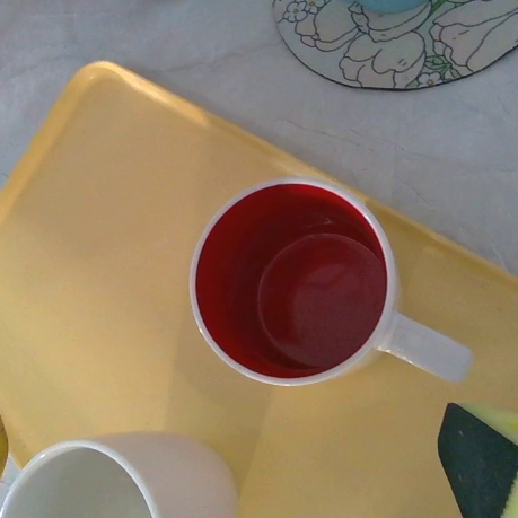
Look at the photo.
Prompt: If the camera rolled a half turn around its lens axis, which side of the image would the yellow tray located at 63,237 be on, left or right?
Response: right

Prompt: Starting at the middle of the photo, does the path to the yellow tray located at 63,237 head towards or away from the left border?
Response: towards

